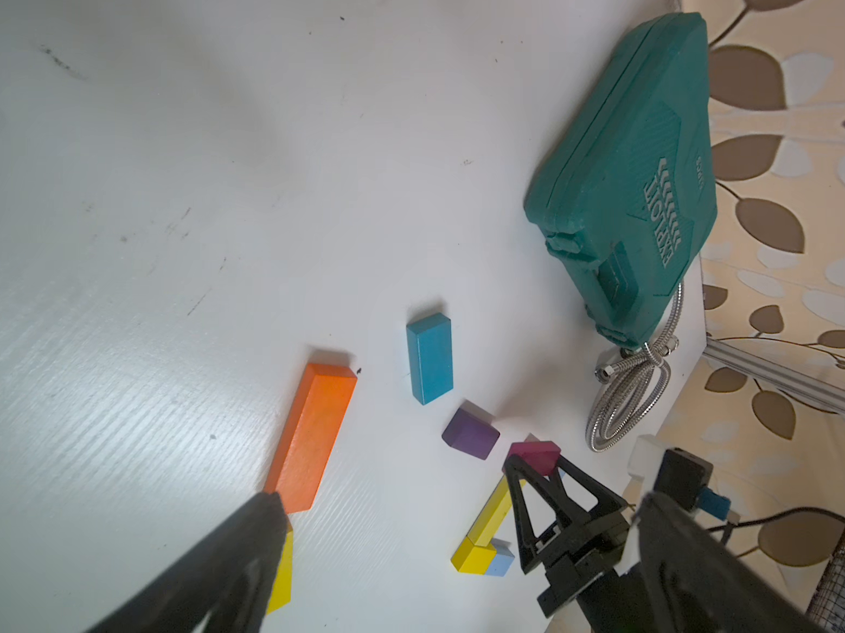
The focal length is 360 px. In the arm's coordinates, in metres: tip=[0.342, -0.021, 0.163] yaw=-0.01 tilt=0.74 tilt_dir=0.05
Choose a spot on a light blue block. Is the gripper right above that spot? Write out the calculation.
Light blue block: pixel (431, 331)
Going straight down, the gripper lands at: (276, 317)
Offset right in the image ≈ 0.090 m
Offset up in the image ≈ -0.033 m
Image right, in the arm's axes = (cos(yaw), sin(yaw)) = (cos(-0.01), sin(-0.01)) = (1.000, -0.010)
Image up, in the arm's axes = (-sin(yaw), cos(yaw)) = (0.010, 1.000)
Move = offset right × image right + offset up × image up = 0.090 × (1.000, -0.010) + (-0.033) × (0.010, 1.000) = (0.090, -0.034) m
New position = tip + move = (0.342, -0.021) + (0.090, -0.034) = (0.432, -0.055) m
Length of the move = √(0.090² + (-0.034)²) = 0.096 m
Lined up (within 0.02 m)? 0.096 ≥ 0.02, so no
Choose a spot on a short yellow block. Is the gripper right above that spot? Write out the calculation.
Short yellow block: pixel (474, 557)
Going straight down, the gripper lands at: (276, 317)
Offset right in the image ≈ 0.140 m
Offset up in the image ≈ -0.318 m
Image right, in the arm's axes = (cos(yaw), sin(yaw)) = (cos(-0.01), sin(-0.01)) = (1.000, -0.010)
Image up, in the arm's axes = (-sin(yaw), cos(yaw)) = (0.010, 1.000)
Move = offset right × image right + offset up × image up = 0.140 × (1.000, -0.010) + (-0.318) × (0.010, 1.000) = (0.137, -0.319) m
New position = tip + move = (0.342, -0.021) + (0.137, -0.319) = (0.479, -0.340) m
Length of the move = √(0.137² + (-0.319)²) = 0.347 m
Lined up (within 0.02 m)? 0.347 ≥ 0.02, so no
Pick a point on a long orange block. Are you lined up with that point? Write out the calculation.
Long orange block: pixel (322, 394)
Going straight down, the gripper lands at: (276, 317)
Offset right in the image ≈ 0.012 m
Offset up in the image ≈ -0.047 m
Image right, in the arm's axes = (cos(yaw), sin(yaw)) = (cos(-0.01), sin(-0.01)) = (1.000, -0.010)
Image up, in the arm's axes = (-sin(yaw), cos(yaw)) = (0.010, 1.000)
Move = offset right × image right + offset up × image up = 0.012 × (1.000, -0.010) + (-0.047) × (0.010, 1.000) = (0.012, -0.047) m
New position = tip + move = (0.342, -0.021) + (0.012, -0.047) = (0.354, -0.068) m
Length of the move = √(0.012² + (-0.047)²) = 0.049 m
Lined up (within 0.02 m)? 0.049 ≥ 0.02, so no
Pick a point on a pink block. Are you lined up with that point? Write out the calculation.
Pink block: pixel (539, 453)
Going straight down, the gripper lands at: (276, 317)
Offset right in the image ≈ 0.195 m
Offset up in the image ≈ -0.187 m
Image right, in the arm's axes = (cos(yaw), sin(yaw)) = (cos(-0.01), sin(-0.01)) = (1.000, -0.010)
Image up, in the arm's axes = (-sin(yaw), cos(yaw)) = (0.010, 1.000)
Move = offset right × image right + offset up × image up = 0.195 × (1.000, -0.010) + (-0.187) × (0.010, 1.000) = (0.193, -0.189) m
New position = tip + move = (0.342, -0.021) + (0.193, -0.189) = (0.535, -0.210) m
Length of the move = √(0.193² + (-0.189)²) = 0.270 m
Lined up (within 0.02 m)? 0.270 ≥ 0.02, so no
